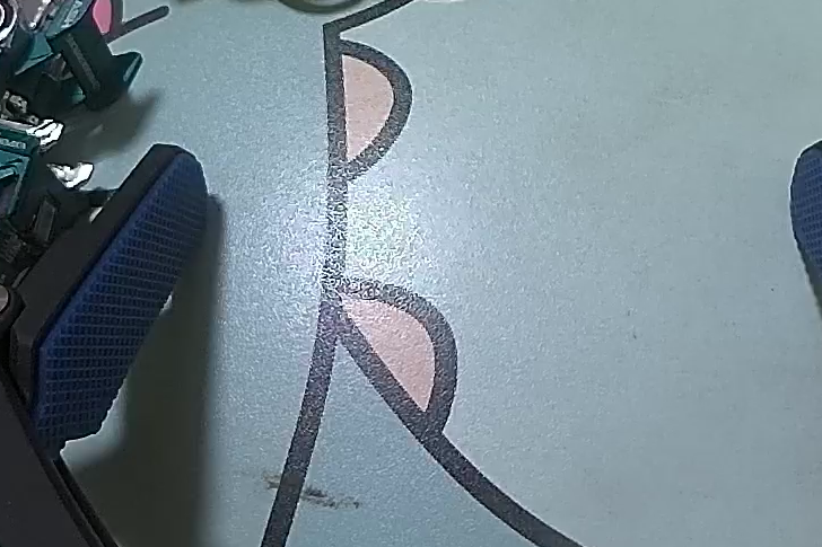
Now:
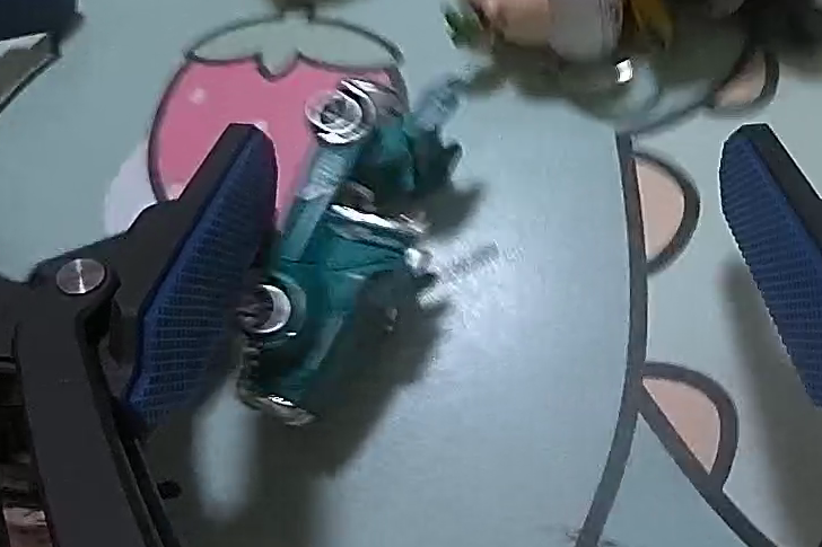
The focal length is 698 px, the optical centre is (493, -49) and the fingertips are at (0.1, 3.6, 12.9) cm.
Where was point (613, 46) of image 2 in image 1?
out of view
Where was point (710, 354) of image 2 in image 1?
[420, 268]
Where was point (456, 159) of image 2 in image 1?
[135, 65]
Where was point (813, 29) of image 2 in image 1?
out of view
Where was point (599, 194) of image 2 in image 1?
[299, 92]
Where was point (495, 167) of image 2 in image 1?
[191, 72]
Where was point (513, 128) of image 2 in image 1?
[215, 29]
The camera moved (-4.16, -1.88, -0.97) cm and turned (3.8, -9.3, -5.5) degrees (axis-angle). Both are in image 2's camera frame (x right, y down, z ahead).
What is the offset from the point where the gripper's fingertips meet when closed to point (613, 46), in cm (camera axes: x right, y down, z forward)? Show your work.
In image 1: out of view, so can't triangulate
Depth ≈ 15.9 cm
Right of the camera = (x − centre x) × depth / focal length = (613 − 493) × 15.9 / 698 = 2.7 cm
Down from the camera = (y − centre y) × depth / focal length = (46 − (-49)) × 15.9 / 698 = 2.2 cm
Offset = (right, down, depth) − fingertips = (2.7, 2.2, 15.9) − (0.1, 3.6, 12.9) = (2.6, -1.4, 3.0) cm
Between the fingers? no
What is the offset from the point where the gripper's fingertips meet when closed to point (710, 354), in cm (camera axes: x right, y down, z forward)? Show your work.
In image 1: (420, 268)
Lens distortion: too large to triangulate
Depth ≈ 11.2 cm
Right of the camera ≈ 4.1 cm
Down from the camera ≈ 7.7 cm
Offset = (right, down, depth) − fingertips = (4.1, 7.7, 11.2) − (0.1, 3.6, 12.9) = (4.0, 4.1, -1.7) cm
Between the fingers? no
